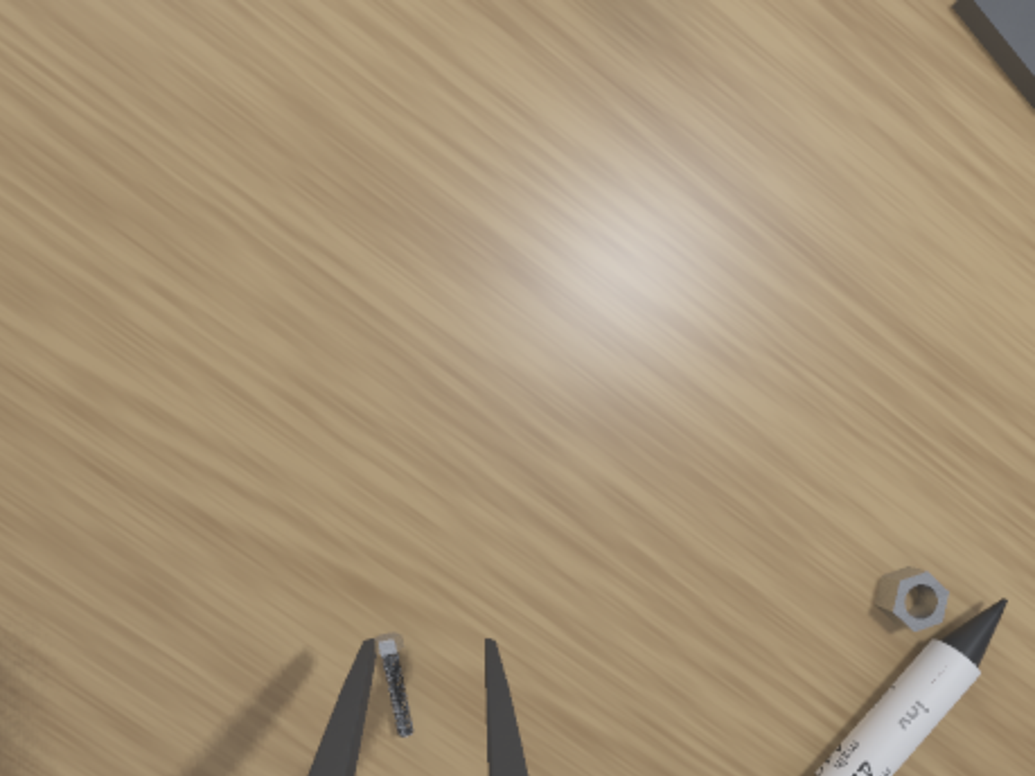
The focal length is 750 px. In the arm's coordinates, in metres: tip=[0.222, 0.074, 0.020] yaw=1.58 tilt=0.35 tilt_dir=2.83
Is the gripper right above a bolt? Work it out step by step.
Bolt: at (395, 680)
Going straight down, the gripper lands at: (421, 603)
Offset right in the image ≈ -0.007 m
Offset up in the image ≈ -0.020 m
Image right, in the arm's axes = (cos(yaw), sin(yaw)) = (cos(1.58), sin(1.58)) = (-0.009, 1.000)
Image up, in the arm's axes = (-sin(yaw), cos(yaw)) = (-1.000, -0.009)
Move = offset right × image right + offset up × image up = -0.007 × (-0.009, 1.000) + (-0.020) × (-1.000, -0.009) = (0.020, -0.007) m
Target = tip + move = (0.222, 0.074) + (0.020, -0.007) = (0.242, 0.067) m
Length of the move = √(0.020² + (-0.007)²) = 0.021 m
Lined up (within 0.02 m)? 0.021 ≥ 0.02, so no
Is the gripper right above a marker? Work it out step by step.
Marker: at (900, 720)
Going straight down, the gripper lands at: (421, 603)
Offset right in the image ≈ 0.138 m
Offset up in the image ≈ -0.035 m
Image right, in the arm's axes = (cos(yaw), sin(yaw)) = (cos(1.58), sin(1.58)) = (-0.009, 1.000)
Image up, in the arm's axes = (-sin(yaw), cos(yaw)) = (-1.000, -0.009)
Move = offset right × image right + offset up × image up = 0.138 × (-0.009, 1.000) + (-0.035) × (-1.000, -0.009) = (0.034, 0.138) m
Target = tip + move = (0.222, 0.074) + (0.034, 0.138) = (0.256, 0.212) m
Length of the move = √(0.034² + 0.138²) = 0.142 m
Lined up (within 0.02 m)? 0.142 ≥ 0.02, so no
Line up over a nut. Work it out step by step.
Nut: at (925, 601)
Going straight down, the gripper lands at: (421, 603)
Offset right in the image ≈ 0.153 m
Offset up in the image ≈ -0.003 m
Image right, in the arm's axes = (cos(yaw), sin(yaw)) = (cos(1.58), sin(1.58)) = (-0.009, 1.000)
Image up, in the arm's axes = (-sin(yaw), cos(yaw)) = (-1.000, -0.009)
Move = offset right × image right + offset up × image up = 0.153 × (-0.009, 1.000) + (-0.003) × (-1.000, -0.009) = (0.002, 0.153) m
Target = tip + move = (0.222, 0.074) + (0.002, 0.153) = (0.224, 0.227) m
Length of the move = √(0.002² + 0.153²) = 0.153 m
Lined up before the move (within 0.02 m)? 0.153 ≥ 0.02, so no
